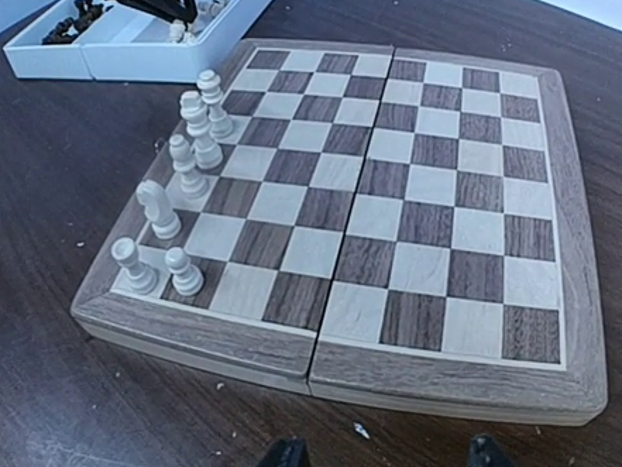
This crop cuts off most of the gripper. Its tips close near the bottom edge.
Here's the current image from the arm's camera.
(1) alignment move for the white tray at [126, 45] (inches)?
Solution: 9.1 in left / 2.6 in up
(2) Along the approach direction, how far is the white tray at [126, 45] past the fingertips (inches)?
Solution: about 13.6 in
(3) How far forward until the jaws are level with the chessboard at [387, 236] (inches)?
Solution: about 6.7 in
